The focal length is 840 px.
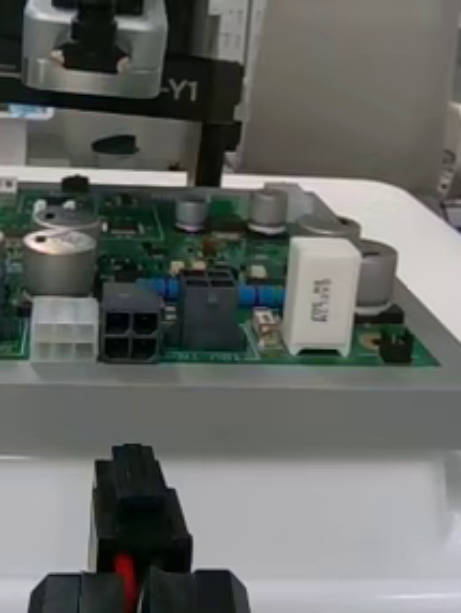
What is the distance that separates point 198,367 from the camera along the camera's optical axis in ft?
0.607

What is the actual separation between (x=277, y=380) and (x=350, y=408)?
0.016 metres

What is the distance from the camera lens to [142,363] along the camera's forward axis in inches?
7.22

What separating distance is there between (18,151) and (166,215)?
2237 mm

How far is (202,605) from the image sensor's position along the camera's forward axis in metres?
0.101

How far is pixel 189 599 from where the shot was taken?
0.102m

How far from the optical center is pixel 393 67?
1760 mm

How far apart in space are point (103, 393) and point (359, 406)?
0.175ft

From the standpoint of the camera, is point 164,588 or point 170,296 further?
point 170,296

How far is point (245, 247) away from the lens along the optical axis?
9.82 inches

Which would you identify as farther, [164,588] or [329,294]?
[329,294]

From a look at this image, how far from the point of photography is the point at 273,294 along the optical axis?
21.8 centimetres

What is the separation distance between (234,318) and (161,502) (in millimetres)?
78

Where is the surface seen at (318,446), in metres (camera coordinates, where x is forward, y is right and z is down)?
(0.183, 0.018, 0.029)

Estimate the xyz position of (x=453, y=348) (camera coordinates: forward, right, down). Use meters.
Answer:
(0.202, 0.051, 0.009)

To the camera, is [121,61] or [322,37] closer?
[121,61]

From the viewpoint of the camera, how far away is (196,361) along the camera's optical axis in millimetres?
188

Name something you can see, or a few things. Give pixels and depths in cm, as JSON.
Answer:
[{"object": "black header", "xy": [134, 333], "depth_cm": 18.2}]
